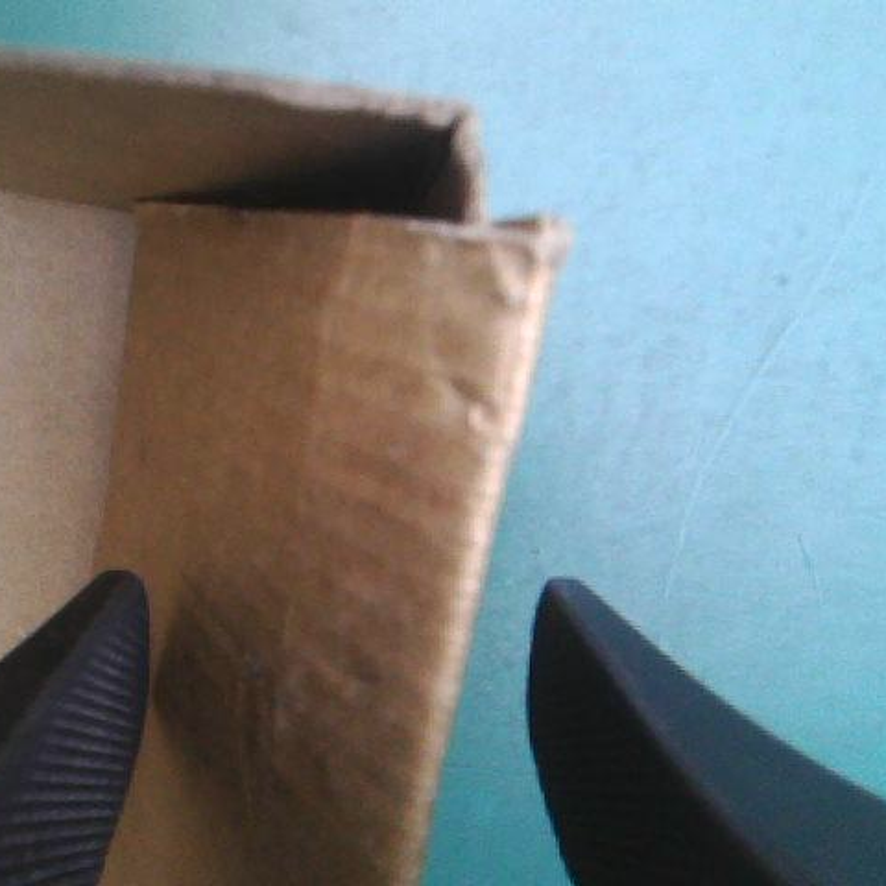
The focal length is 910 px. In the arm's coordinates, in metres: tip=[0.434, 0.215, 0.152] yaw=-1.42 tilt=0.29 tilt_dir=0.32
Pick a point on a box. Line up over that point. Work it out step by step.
Box: pixel (192, 331)
Spot straight below the gripper: (338, 639)
Offset right in the image ~ -0.024 m
Offset up in the image ~ 0.041 m
Image right, in the arm's axes = (cos(yaw), sin(yaw)) = (cos(-1.42), sin(-1.42)) = (0.150, -0.989)
Image up, in the arm's axes = (-sin(yaw), cos(yaw)) = (0.989, 0.150)
Move = offset right * image right + offset up * image up = -0.024 * (0.150, -0.989) + 0.041 * (0.989, 0.150) = (0.037, 0.030) m
New position = tip + move = (0.434, 0.215) + (0.037, 0.030) = (0.471, 0.245) m
Distance to move = sqrt(0.037**2 + 0.030**2) = 0.048 m
Already lined up (within 0.02 m)? 0.048 >= 0.02, so no
